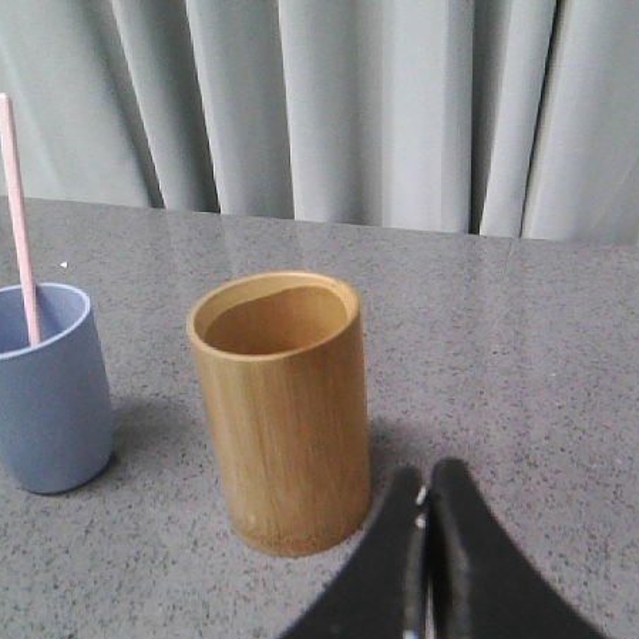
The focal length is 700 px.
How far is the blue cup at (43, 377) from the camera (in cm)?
39.7
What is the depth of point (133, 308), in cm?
58.6
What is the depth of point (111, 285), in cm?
61.9
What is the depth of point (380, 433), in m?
0.451
